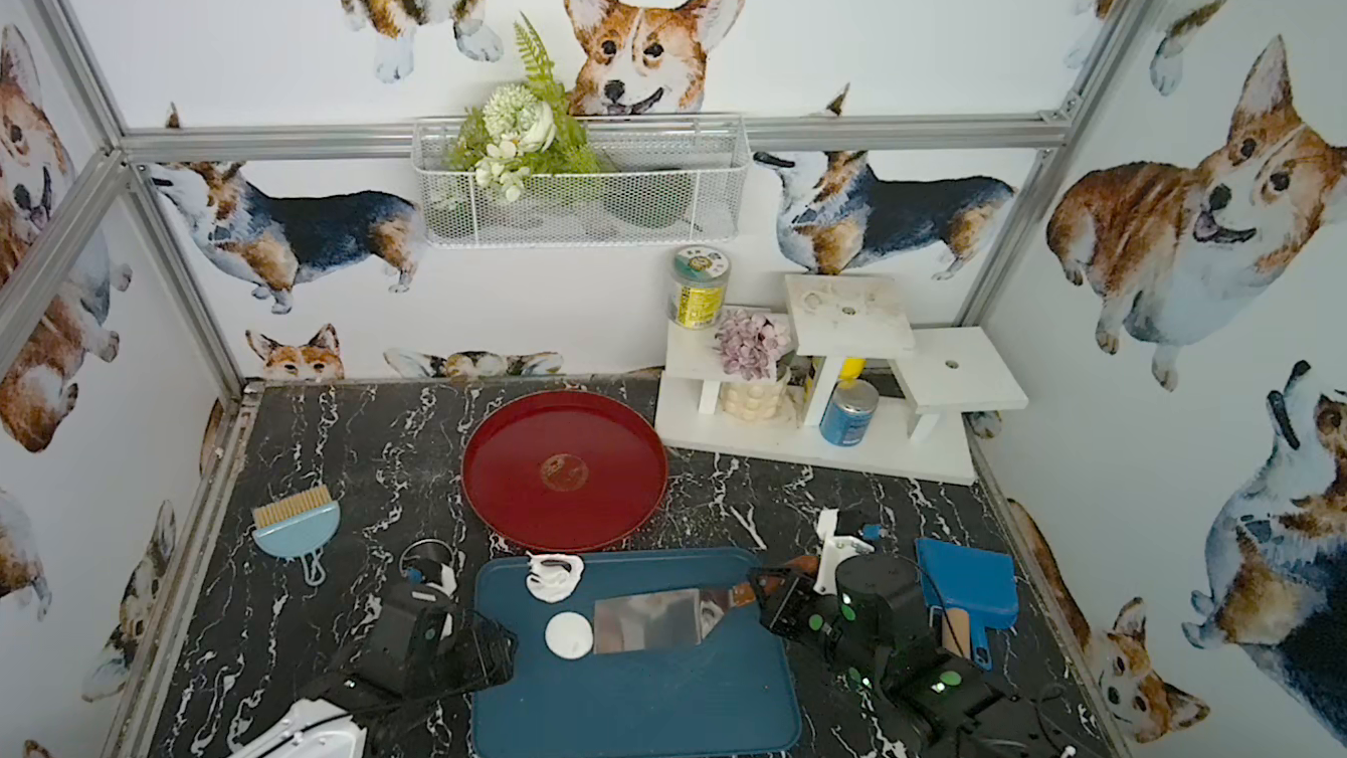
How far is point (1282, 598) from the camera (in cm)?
70.7
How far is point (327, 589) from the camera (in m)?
1.00
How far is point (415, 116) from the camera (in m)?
0.90
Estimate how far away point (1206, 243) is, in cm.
78.6
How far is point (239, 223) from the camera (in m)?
1.05
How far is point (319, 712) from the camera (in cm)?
60.3
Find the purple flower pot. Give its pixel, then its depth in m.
(756, 349), 0.967 m
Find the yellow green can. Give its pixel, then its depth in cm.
(699, 275), 102.5 cm
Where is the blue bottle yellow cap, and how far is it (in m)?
(848, 412), 1.080 m
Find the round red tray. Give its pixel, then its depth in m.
(564, 469), 1.119 m
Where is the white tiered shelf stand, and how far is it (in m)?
(843, 377), 1.089 m
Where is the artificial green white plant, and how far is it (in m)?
(519, 130), 0.807 m
